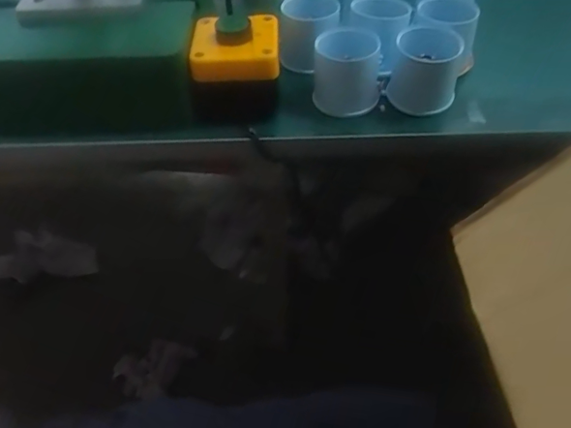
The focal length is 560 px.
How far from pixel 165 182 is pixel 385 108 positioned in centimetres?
111.0

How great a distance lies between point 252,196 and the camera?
4.590 ft

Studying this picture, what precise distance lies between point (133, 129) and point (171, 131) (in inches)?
1.29

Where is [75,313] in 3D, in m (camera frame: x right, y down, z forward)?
(-0.452, 0.214, 1.201)

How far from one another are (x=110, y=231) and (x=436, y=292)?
929mm

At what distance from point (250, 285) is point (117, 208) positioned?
53.2cm

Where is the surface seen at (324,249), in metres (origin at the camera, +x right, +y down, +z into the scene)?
(0.094, 0.084, 1.331)

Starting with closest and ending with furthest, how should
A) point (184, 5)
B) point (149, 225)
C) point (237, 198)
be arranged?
point (184, 5)
point (237, 198)
point (149, 225)

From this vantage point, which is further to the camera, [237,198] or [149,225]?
[149,225]

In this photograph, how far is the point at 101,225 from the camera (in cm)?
160.1

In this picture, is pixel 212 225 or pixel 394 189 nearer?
pixel 394 189

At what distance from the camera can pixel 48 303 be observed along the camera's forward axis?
1233mm

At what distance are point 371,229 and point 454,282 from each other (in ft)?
0.741

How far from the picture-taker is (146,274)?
1.266 meters

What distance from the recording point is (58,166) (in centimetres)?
157.7

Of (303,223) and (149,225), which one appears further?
(149,225)

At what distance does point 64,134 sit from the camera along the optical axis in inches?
17.40

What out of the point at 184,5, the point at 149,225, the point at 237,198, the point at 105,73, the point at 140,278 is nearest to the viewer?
the point at 105,73

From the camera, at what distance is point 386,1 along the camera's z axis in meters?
0.492

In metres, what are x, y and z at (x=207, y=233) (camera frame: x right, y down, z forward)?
(-0.211, 0.054, 1.510)

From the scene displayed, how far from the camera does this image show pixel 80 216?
5.298 ft

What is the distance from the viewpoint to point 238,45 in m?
0.427

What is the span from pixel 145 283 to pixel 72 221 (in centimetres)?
50.1
